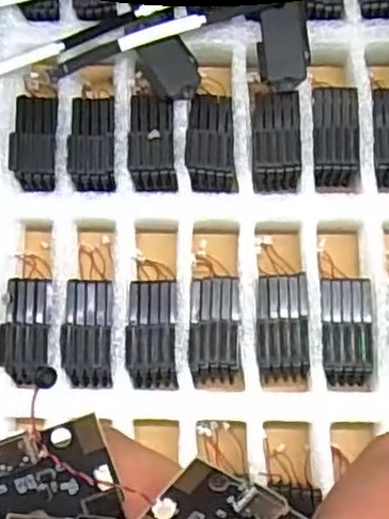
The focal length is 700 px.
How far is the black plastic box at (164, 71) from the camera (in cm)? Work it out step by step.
Opposite edges: (162, 40), (184, 98)
Real size ≈ 2.6 cm
Apparent size = √((184 - 162)² + (98 - 40)²) = 62 px
Distance = focal length × real size / apparent size = 700 × 2.6 / 62 = 29.4 cm
